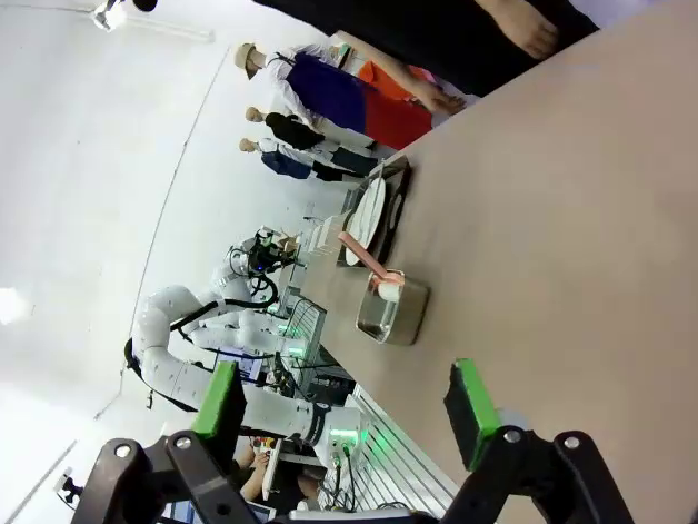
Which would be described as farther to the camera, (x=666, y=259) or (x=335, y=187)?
(x=335, y=187)

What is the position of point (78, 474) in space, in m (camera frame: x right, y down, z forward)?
(-2.333, 1.810, 2.549)

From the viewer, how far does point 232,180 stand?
14.576 feet

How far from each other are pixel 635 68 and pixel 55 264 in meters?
5.066

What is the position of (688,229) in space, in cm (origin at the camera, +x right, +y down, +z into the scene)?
(27.8, -2.8, 24.5)

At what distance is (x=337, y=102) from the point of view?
247.9 centimetres

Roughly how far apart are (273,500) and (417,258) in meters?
1.955

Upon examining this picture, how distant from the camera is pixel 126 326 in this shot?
4.188 meters

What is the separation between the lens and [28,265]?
11.944 feet

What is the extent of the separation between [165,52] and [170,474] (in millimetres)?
5034

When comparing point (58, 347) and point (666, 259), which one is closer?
point (666, 259)

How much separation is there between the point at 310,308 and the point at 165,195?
8.730 feet

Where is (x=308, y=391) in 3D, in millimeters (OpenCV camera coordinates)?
(-226, 713, 2146)

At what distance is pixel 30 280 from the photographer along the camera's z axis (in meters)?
3.663

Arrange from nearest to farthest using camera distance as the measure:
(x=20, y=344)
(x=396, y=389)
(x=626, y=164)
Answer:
(x=626, y=164) < (x=396, y=389) < (x=20, y=344)

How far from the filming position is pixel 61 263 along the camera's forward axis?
3804 mm

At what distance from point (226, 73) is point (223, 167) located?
1118 millimetres

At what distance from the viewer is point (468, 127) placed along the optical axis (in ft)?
2.303

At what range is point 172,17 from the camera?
3747 millimetres

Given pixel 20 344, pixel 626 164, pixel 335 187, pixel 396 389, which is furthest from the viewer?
pixel 335 187

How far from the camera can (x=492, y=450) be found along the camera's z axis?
89mm

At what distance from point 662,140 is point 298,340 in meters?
2.168

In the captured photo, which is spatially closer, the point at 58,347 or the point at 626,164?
the point at 626,164
